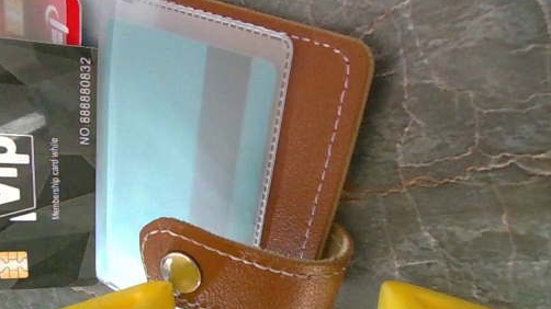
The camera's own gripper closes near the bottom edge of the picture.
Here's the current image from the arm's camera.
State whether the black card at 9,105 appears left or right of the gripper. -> left
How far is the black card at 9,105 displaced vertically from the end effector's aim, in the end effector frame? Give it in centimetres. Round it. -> 3 up
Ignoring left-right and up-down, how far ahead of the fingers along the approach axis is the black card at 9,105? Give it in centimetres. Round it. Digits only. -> 4
